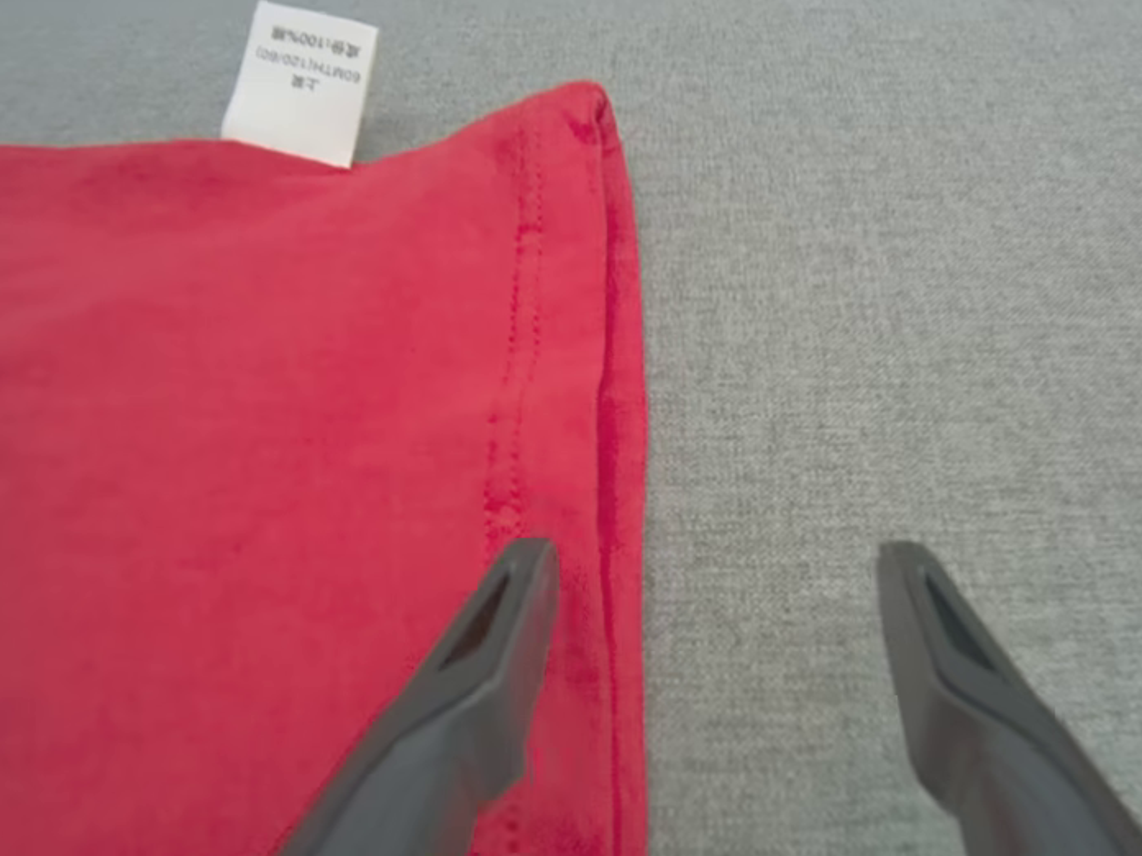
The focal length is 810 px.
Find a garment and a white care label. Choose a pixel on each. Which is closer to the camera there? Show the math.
Garment: pixel (122, 414), depth: about 13.4 cm
White care label: pixel (297, 102), depth: about 17.2 cm
Compare the depths: 13.4 < 17.2
Closer: garment
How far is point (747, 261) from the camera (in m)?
0.164
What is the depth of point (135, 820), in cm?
10.1
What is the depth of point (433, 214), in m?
0.160
